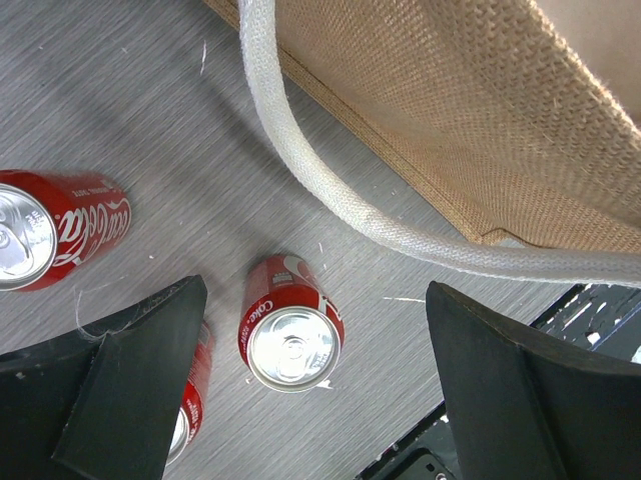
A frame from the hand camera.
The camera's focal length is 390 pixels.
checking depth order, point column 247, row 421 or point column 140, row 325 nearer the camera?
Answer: point column 140, row 325
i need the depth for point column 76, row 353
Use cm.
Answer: 7.5
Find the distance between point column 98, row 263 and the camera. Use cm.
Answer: 30.7
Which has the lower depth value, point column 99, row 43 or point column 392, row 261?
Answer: point column 99, row 43
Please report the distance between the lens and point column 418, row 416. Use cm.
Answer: 38.2
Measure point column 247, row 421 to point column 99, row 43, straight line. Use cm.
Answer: 32.8
